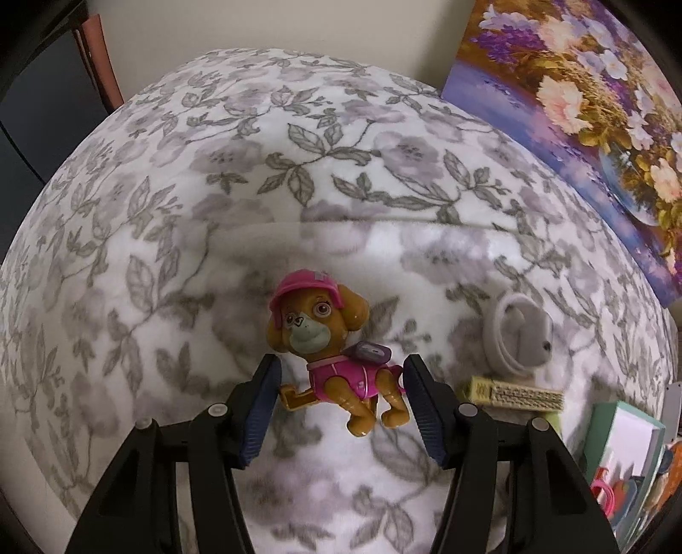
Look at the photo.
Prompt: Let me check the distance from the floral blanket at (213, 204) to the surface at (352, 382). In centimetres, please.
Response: 17 centimetres.

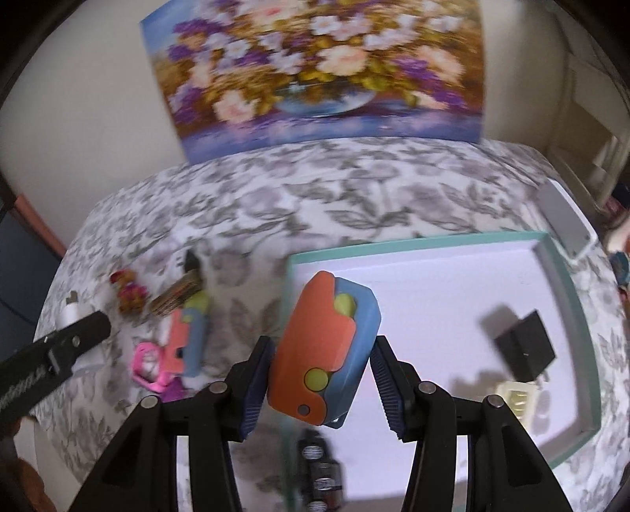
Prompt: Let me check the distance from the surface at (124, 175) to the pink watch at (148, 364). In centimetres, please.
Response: 61 centimetres.

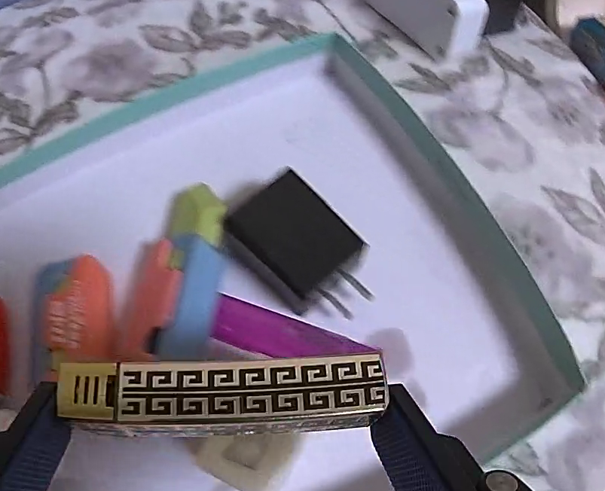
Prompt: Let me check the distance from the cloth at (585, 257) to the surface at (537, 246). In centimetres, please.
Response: 3 centimetres.

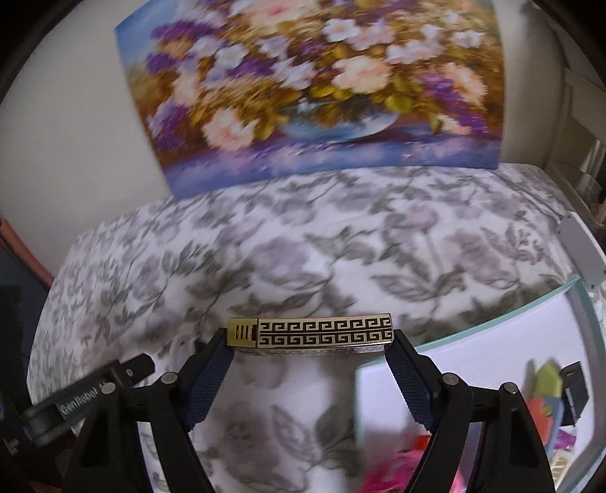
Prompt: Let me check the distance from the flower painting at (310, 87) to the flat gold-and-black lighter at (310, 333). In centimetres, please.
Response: 30 centimetres.

